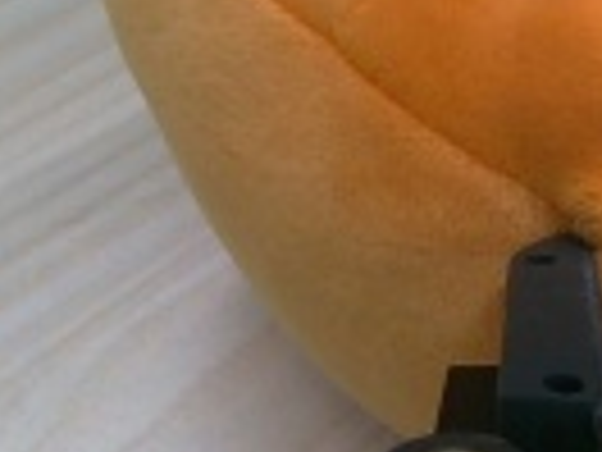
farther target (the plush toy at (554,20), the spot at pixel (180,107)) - the spot at pixel (180,107)
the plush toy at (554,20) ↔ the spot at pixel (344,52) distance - 21 millimetres
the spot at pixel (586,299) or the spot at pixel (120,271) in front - the spot at pixel (586,299)
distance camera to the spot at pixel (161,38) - 108 millimetres
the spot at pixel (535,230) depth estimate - 92 millimetres
